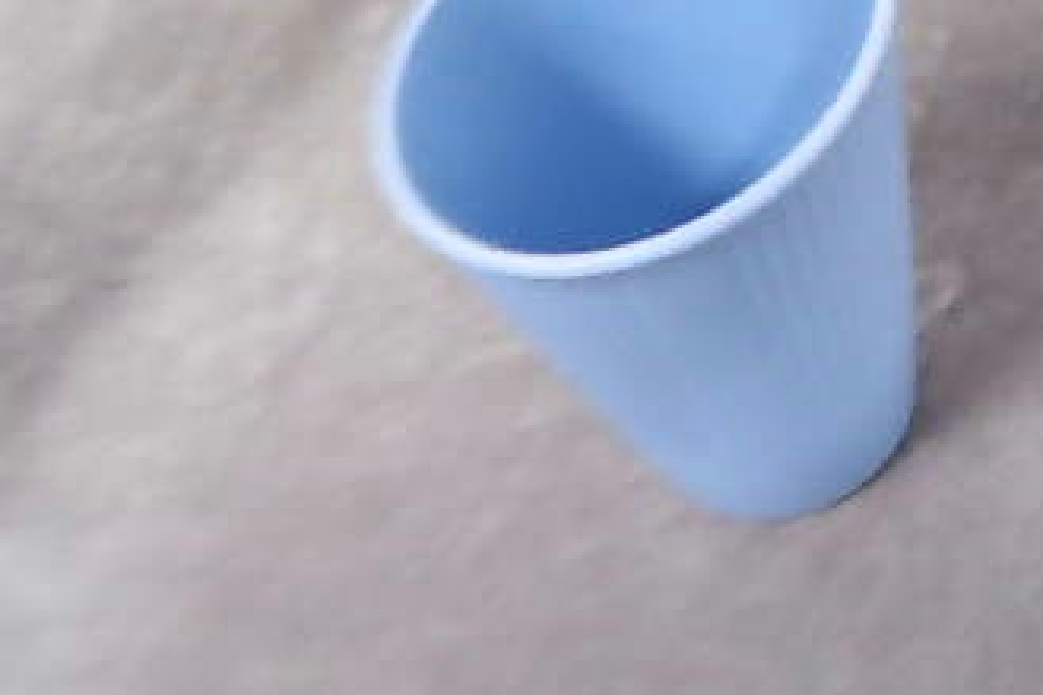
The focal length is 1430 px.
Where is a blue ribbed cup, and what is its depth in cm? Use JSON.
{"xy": [641, 106], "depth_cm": 27.6}
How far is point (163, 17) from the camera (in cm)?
45.6
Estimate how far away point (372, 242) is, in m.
0.376
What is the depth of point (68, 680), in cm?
35.0
